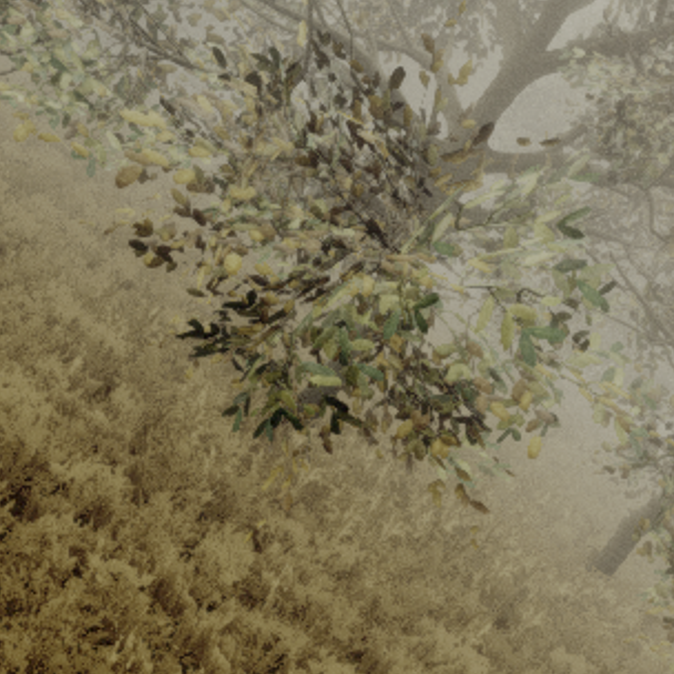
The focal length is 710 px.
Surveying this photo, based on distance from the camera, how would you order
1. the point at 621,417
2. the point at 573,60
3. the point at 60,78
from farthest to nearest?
the point at 573,60 → the point at 60,78 → the point at 621,417

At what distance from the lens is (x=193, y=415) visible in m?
7.32

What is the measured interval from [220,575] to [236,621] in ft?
1.36

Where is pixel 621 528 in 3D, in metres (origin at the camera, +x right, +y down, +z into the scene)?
(4.53, 3.13, 11.38)

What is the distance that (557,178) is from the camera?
469cm

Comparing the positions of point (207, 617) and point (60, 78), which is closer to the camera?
point (207, 617)

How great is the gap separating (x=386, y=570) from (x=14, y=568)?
368cm

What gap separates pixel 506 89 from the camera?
9.12 meters

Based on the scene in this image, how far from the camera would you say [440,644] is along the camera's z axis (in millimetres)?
6617

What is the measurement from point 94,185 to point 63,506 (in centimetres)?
973

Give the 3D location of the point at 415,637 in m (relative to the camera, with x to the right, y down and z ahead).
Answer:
(0.75, 2.92, 6.62)

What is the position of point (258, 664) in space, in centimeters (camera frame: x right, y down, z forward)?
(-64, 265, 545)

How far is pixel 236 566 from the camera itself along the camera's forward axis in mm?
5799

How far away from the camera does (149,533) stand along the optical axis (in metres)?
5.64

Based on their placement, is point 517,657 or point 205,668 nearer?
point 205,668

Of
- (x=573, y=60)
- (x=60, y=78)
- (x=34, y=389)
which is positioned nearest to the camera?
(x=34, y=389)

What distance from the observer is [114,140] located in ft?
23.6

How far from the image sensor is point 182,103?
5463 mm

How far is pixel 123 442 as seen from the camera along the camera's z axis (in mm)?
6873

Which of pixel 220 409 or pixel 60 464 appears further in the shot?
pixel 220 409

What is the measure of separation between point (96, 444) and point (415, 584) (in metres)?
3.52

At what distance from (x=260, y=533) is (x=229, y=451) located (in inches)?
37.9

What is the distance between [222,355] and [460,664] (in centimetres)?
373
